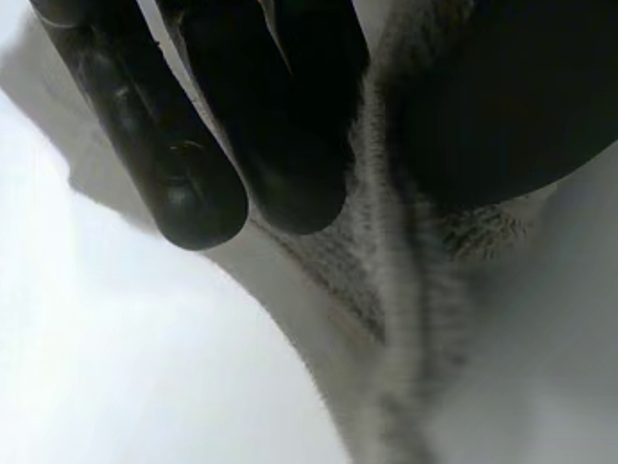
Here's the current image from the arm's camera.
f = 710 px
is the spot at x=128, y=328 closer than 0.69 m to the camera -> yep
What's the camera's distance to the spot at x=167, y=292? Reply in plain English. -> The depth of the spot at x=167, y=292 is 0.281 m.
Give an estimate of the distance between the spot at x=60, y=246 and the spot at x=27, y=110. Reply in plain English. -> The spot at x=27, y=110 lies at a distance from the spot at x=60, y=246 of about 0.128 m.
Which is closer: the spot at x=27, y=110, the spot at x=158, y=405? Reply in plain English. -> Comparing how far the spot at x=27, y=110 and the spot at x=158, y=405 are from the camera, the nearer is the spot at x=158, y=405.
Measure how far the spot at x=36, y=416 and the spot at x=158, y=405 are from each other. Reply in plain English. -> The segment joining the spot at x=36, y=416 and the spot at x=158, y=405 has a length of 0.083 m.
